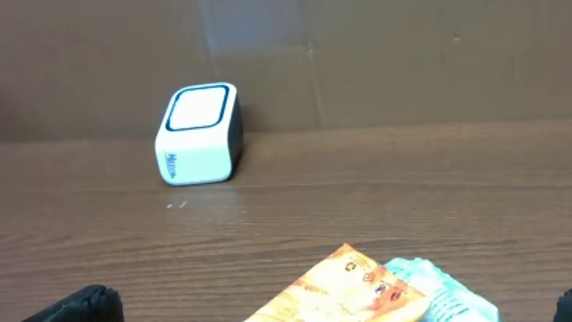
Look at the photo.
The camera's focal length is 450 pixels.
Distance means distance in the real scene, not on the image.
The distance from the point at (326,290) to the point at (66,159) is 64.6 centimeters.
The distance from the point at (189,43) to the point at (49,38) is 23.8 centimeters.
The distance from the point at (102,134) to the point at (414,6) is 54.7 centimeters.
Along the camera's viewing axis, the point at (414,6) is 53.8 centimeters out.
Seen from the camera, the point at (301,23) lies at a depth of 59.2 centimeters.
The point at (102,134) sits 79.3 centimeters from the camera.
